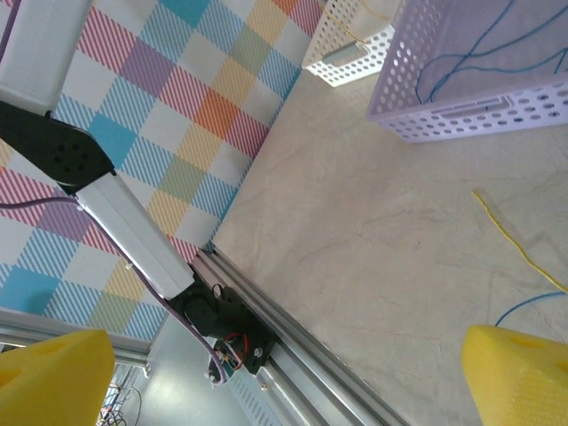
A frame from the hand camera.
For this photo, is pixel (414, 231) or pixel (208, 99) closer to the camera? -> Pixel (414, 231).
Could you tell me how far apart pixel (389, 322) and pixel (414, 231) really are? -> 11.1 cm.
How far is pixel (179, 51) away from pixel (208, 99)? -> 11.5 cm.
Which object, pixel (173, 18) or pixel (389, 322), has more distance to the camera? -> Pixel (173, 18).
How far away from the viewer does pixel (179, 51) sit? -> 75.3 cm.
